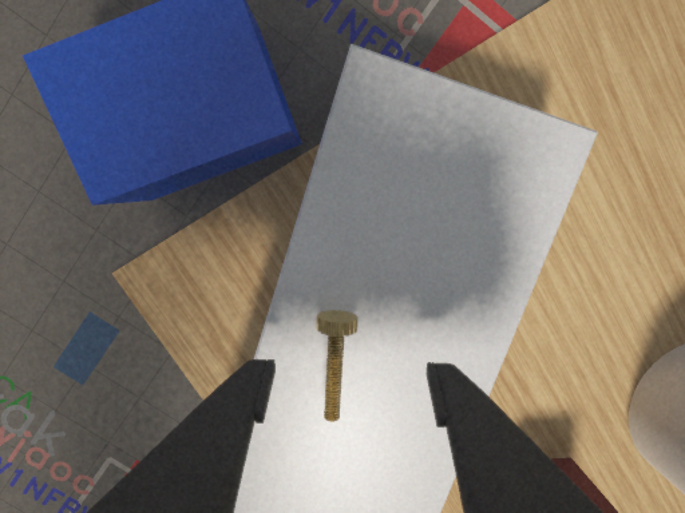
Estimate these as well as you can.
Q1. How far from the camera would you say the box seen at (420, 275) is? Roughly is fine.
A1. Its depth is about 0.12 m.

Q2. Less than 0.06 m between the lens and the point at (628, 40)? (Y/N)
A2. N.

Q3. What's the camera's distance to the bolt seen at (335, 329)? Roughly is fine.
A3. It's roughly 0.11 m from the lens.

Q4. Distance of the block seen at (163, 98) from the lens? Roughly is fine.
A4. 0.11 m.

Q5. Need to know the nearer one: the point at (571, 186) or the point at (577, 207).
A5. The point at (571, 186).

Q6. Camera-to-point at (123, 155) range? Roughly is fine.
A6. Roughly 0.11 m.

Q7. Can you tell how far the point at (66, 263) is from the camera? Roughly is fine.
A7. I'd estimate 0.16 m.

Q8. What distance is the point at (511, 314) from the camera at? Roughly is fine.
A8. The depth is 0.13 m.

